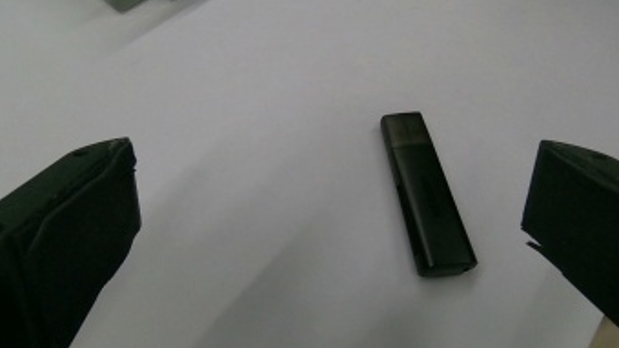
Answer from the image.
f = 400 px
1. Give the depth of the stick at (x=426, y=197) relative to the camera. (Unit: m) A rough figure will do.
0.13m
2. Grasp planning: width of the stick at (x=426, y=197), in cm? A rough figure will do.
2cm
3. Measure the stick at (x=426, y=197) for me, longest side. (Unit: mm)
62mm
